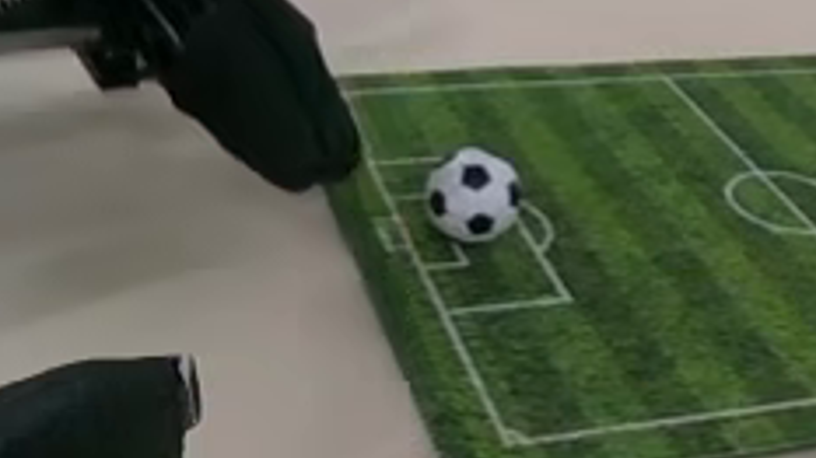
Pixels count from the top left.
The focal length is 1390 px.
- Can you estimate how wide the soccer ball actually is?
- 2.1 centimetres
